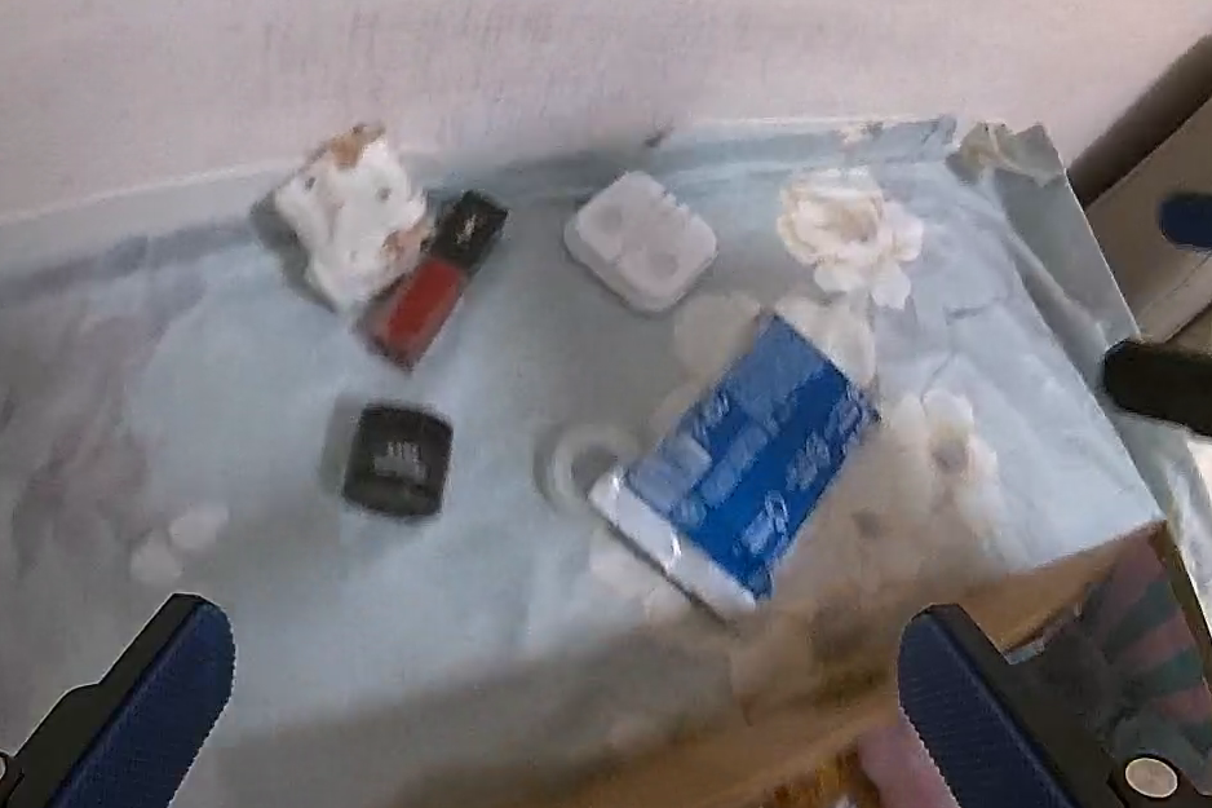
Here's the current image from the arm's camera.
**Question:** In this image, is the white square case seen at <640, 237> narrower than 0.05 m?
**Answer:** no

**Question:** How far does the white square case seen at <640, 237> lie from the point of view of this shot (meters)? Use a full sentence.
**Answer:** The range from the camera to the white square case seen at <640, 237> is 0.368 m.

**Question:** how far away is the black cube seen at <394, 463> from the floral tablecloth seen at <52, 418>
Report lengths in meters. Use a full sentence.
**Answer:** A string stretched from the floral tablecloth seen at <52, 418> to the black cube seen at <394, 463> would measure 0.149 m.

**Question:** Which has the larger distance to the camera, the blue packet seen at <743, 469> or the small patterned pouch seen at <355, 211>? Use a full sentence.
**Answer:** Of the pair the blue packet seen at <743, 469> and the small patterned pouch seen at <355, 211>, the one farther out is the blue packet.

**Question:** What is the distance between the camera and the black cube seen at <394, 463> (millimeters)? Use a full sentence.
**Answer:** The depth of the black cube seen at <394, 463> is 267 mm.

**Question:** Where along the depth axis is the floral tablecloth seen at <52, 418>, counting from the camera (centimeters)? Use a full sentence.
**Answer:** The z-distance from the camera to the floral tablecloth seen at <52, 418> is 27.4 cm.

